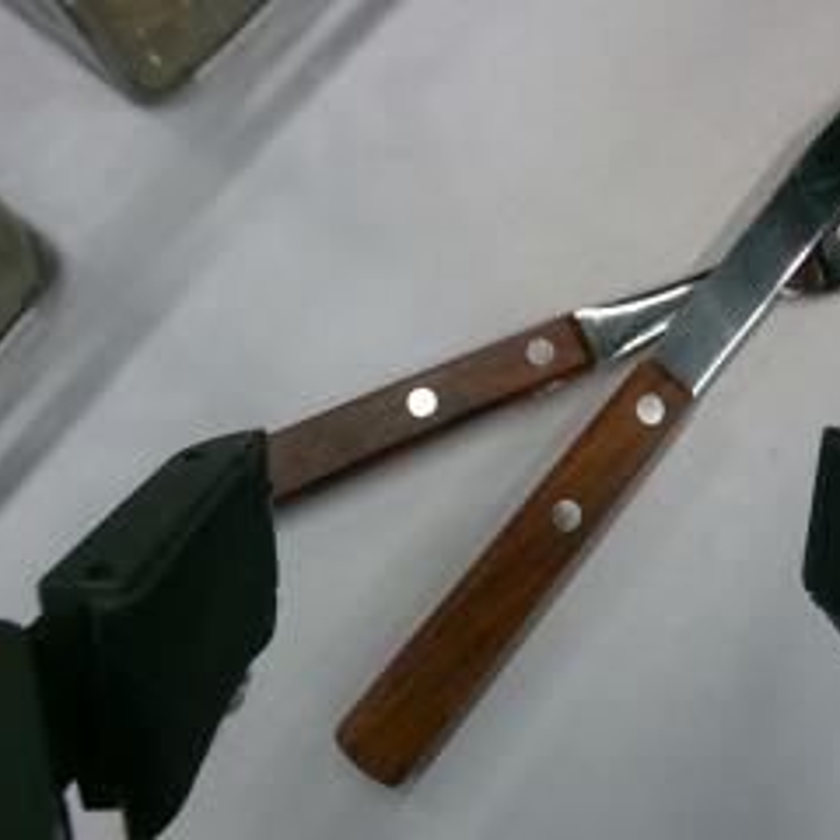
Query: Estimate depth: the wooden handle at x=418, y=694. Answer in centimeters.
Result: 14.3
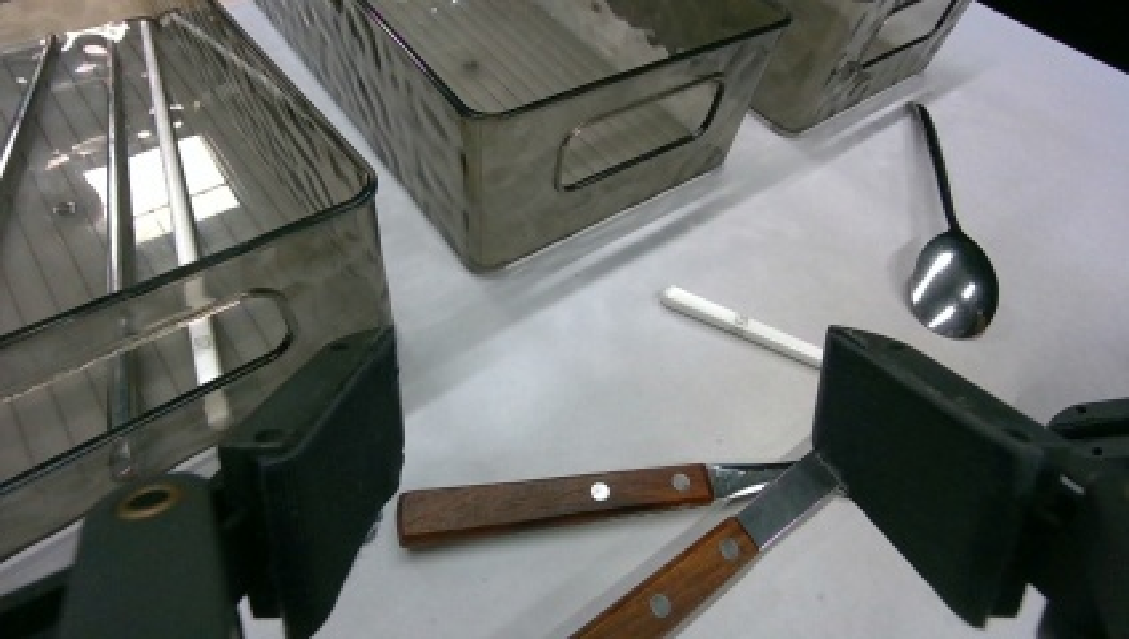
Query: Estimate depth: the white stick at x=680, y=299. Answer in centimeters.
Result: 23.7
